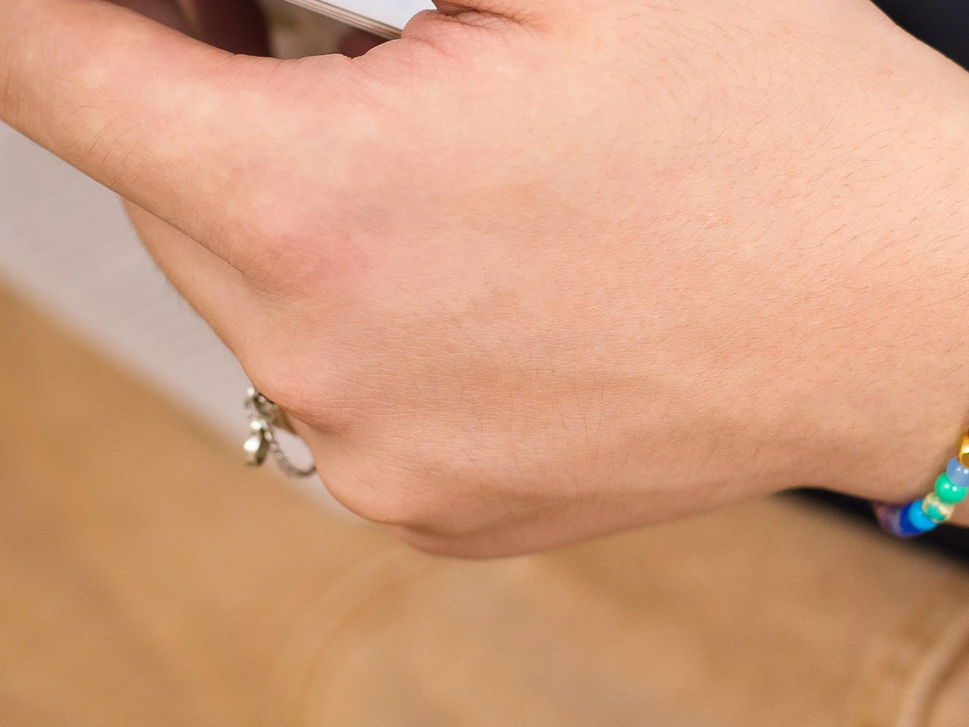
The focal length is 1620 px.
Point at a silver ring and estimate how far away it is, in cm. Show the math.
Pixel: (268, 436)
Edge pixels: (247, 390), (295, 480)
Size in the image = sqrt((295 - 247)**2 + (480 - 390)**2) = 102 px
True size ~ 1.4 cm
Depth = focal length * true size / size in the image = 1620 * 1.4 / 102 = 22.2 cm
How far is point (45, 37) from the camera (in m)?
0.195
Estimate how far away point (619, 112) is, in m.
0.190
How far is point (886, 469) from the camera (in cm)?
22.2
